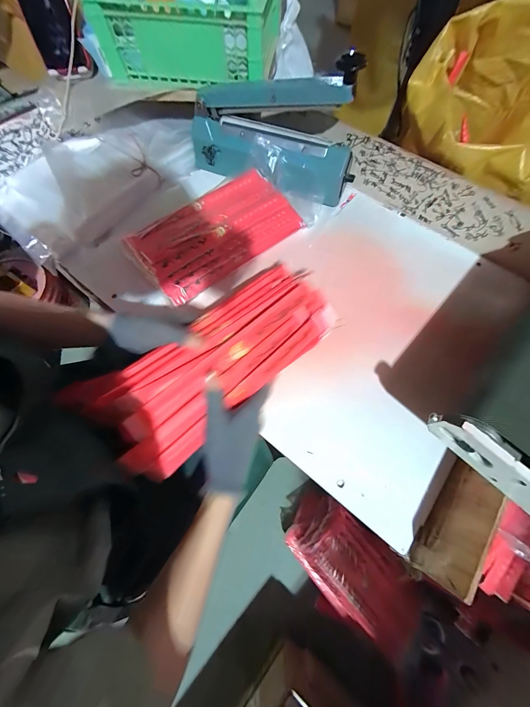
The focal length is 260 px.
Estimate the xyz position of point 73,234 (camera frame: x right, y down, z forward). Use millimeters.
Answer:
(-353, -218, 475)

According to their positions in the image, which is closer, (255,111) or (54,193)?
(255,111)

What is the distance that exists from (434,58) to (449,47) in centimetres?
3.5

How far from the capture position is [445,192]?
44.1 centimetres

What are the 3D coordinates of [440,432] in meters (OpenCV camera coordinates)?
(0.188, 0.084, 0.275)

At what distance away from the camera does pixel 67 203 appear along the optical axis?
49.5 centimetres

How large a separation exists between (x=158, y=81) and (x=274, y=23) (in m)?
0.273

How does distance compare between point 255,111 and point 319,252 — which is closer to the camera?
point 255,111

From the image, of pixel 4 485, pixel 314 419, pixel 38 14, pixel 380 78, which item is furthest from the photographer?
pixel 380 78

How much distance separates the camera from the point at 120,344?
349mm

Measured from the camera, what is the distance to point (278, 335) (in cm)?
33.0

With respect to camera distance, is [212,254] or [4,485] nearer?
[4,485]

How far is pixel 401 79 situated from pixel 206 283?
562 millimetres

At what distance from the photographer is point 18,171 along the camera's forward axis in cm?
50.1

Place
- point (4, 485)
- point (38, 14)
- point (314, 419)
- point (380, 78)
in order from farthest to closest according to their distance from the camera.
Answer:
point (380, 78)
point (38, 14)
point (314, 419)
point (4, 485)

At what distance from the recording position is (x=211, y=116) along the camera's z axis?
0.474m

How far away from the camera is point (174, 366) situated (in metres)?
0.318

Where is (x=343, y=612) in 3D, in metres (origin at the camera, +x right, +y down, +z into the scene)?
(0.196, 0.646, 0.642)

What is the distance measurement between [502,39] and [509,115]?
14.2 centimetres

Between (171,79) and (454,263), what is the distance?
2.042ft

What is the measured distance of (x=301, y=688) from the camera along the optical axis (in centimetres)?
54.0

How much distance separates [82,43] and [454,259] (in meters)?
0.766

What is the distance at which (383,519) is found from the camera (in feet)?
1.041
